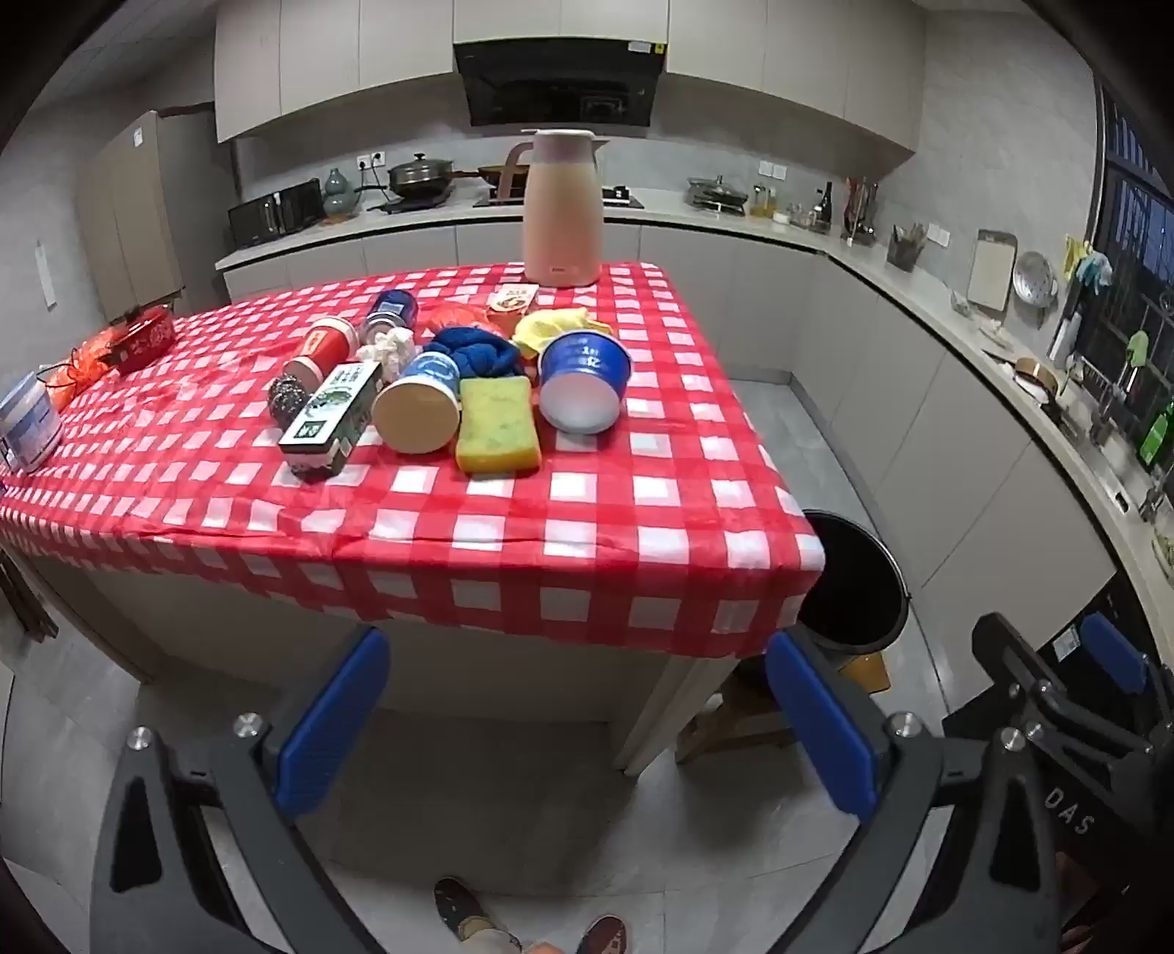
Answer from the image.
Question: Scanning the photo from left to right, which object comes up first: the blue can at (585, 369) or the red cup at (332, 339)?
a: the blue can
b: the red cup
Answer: b

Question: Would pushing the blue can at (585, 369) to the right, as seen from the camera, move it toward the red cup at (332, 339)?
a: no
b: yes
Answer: a

